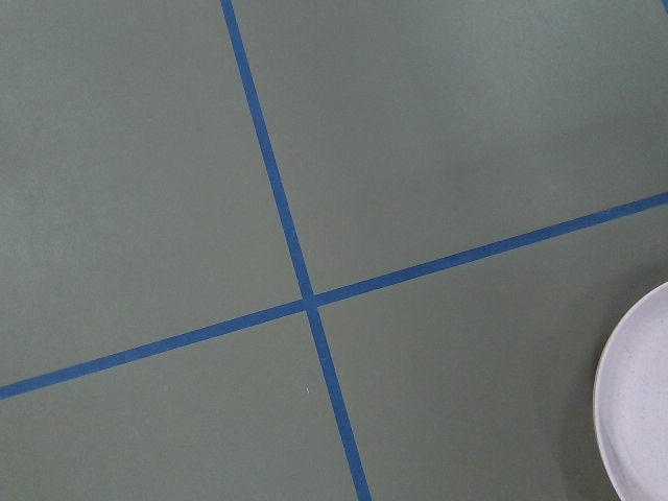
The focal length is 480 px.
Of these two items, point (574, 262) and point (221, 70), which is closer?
point (574, 262)

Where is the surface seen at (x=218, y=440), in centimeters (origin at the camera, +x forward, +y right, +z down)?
(39.2, -9.3, 15.3)

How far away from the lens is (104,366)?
404mm

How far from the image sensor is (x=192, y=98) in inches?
17.65

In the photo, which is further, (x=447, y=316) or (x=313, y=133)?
(x=313, y=133)

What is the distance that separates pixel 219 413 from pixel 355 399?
11.1 centimetres

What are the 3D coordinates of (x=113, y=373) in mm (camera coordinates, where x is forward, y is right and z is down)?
(403, -184, 101)

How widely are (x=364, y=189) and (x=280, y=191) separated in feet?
0.246

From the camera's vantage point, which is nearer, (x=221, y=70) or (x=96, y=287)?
(x=96, y=287)

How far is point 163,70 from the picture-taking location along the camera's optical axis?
0.454 m

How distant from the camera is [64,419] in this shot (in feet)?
1.303

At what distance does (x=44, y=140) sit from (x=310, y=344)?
307 mm

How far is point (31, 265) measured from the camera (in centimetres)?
42.1

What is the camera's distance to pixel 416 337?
15.91 inches

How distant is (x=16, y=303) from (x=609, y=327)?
503mm

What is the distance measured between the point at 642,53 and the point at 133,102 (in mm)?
475

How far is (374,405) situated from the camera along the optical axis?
0.395m

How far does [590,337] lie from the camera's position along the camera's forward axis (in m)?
0.401

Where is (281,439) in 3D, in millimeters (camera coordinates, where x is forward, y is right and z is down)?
(391, -43, 151)

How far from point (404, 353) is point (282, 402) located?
0.108 meters

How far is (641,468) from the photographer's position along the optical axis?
37.5cm
